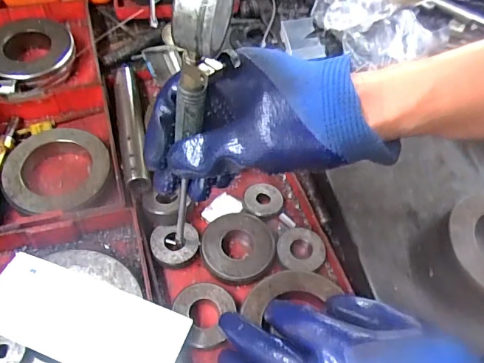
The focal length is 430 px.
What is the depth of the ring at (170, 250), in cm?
36.6
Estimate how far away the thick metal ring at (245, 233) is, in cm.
36.3
